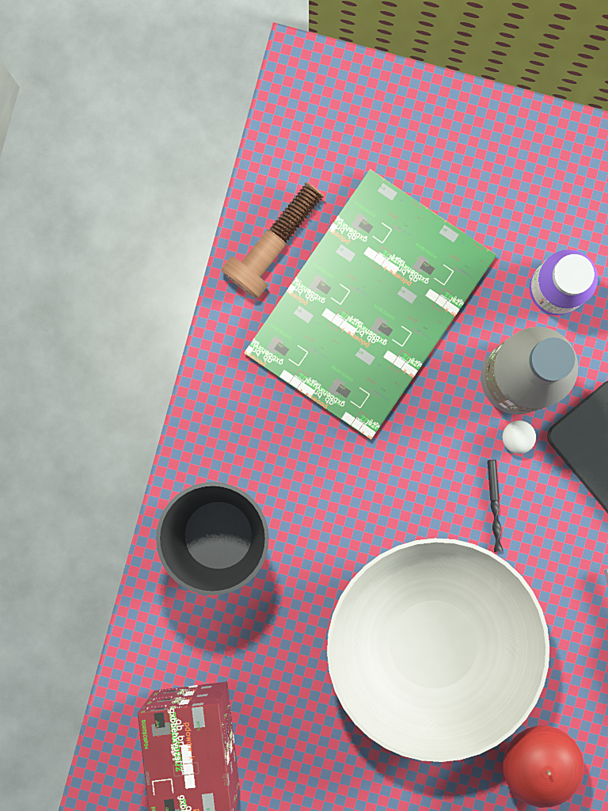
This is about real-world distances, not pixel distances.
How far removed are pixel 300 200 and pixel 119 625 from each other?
1.217ft

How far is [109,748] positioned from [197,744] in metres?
0.184

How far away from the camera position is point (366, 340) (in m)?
1.597

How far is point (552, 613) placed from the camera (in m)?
1.600

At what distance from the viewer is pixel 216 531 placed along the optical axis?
1.598 metres

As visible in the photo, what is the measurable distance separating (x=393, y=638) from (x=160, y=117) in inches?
37.55

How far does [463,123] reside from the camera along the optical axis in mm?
1616

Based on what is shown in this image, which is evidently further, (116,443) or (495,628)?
(116,443)

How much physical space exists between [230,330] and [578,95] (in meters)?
0.817

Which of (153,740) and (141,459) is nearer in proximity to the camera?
(153,740)

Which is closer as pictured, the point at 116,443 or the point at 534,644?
the point at 534,644

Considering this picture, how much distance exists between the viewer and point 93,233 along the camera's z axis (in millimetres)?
2345

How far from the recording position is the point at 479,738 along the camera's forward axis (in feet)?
5.095

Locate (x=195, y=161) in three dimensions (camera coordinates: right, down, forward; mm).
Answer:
(-128, -288, 2349)

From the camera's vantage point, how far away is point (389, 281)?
1599 mm

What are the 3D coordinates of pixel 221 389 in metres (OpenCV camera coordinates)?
(-0.067, -0.013, 1.607)

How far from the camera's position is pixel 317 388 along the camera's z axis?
5.236ft
